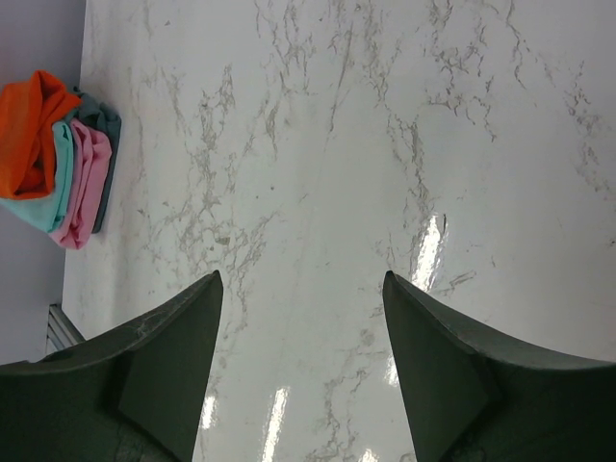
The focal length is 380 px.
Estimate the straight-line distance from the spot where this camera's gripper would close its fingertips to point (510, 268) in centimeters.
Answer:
14.9

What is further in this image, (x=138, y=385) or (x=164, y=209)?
(x=164, y=209)

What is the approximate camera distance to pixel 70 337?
72.0 cm

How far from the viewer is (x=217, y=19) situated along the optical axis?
1.342ft

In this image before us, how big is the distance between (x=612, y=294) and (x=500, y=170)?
0.089 meters

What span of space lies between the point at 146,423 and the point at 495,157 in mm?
232

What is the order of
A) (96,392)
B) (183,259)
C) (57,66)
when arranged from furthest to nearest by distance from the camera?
(57,66) → (183,259) → (96,392)

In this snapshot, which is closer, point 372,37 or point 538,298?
point 538,298

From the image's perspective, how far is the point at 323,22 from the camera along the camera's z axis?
12.43 inches

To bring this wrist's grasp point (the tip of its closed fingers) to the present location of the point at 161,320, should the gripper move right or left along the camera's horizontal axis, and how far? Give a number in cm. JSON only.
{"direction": "left", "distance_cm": 3.6}

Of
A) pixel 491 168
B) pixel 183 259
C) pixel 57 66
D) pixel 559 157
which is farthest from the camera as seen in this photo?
pixel 57 66

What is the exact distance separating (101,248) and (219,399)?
355 mm

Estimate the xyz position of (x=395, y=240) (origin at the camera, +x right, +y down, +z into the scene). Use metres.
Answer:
(0.065, 0.006, 0.277)

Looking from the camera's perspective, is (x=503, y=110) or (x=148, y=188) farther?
(x=148, y=188)

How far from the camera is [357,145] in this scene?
0.297 metres

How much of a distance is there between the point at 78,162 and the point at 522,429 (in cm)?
62.5

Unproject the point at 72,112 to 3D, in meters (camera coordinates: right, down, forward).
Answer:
(-0.341, -0.175, 0.544)

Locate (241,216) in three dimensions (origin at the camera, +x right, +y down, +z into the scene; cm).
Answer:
(-6.7, -1.6, 38.9)

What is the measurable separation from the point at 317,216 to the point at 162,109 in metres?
0.293

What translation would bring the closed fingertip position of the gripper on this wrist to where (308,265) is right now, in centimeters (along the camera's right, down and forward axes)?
(0.4, 0.8, 18.3)

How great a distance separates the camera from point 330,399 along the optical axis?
320 millimetres

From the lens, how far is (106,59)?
59.4cm

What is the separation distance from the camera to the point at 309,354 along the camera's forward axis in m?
0.334

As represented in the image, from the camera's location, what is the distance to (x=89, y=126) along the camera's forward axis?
1.820ft

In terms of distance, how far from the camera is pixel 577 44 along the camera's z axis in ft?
0.669

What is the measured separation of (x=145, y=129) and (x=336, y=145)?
328 mm

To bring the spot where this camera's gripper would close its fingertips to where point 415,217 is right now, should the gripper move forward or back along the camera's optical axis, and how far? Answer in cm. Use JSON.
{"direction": "forward", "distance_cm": 11.8}
